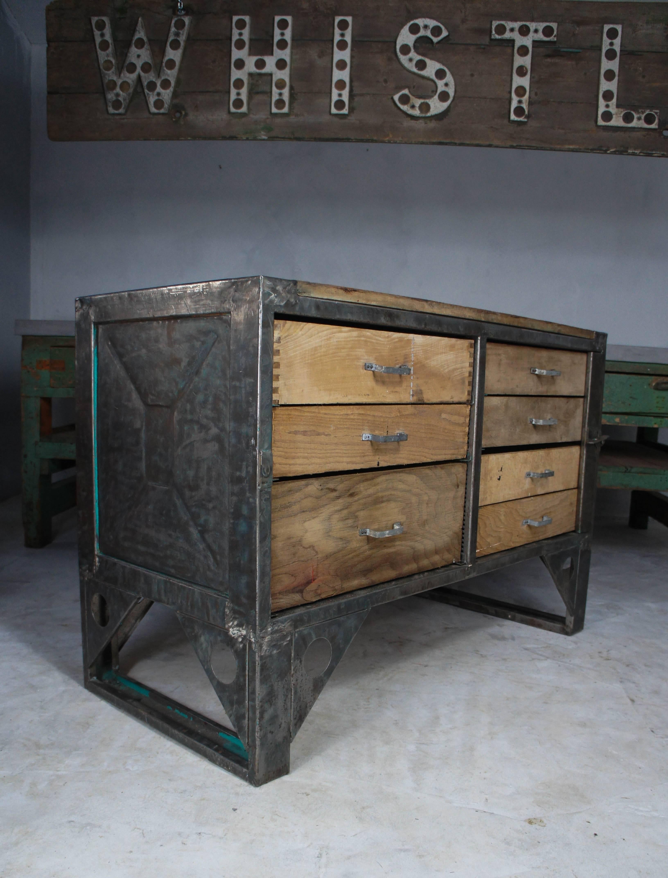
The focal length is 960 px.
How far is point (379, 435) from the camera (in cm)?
207.3
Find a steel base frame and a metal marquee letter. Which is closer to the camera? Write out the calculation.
Steel base frame: pixel (243, 589), depth ≈ 188.2 cm
Metal marquee letter: pixel (611, 88), depth ≈ 318.2 cm
Depths: 188.2 < 318.2
Closer to the camera: steel base frame
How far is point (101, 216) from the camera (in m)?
4.938
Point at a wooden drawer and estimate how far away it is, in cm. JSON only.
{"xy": [353, 422], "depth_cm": 201.8}
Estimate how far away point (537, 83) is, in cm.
319.2
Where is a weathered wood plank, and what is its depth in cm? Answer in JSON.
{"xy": [433, 309], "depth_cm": 216.8}
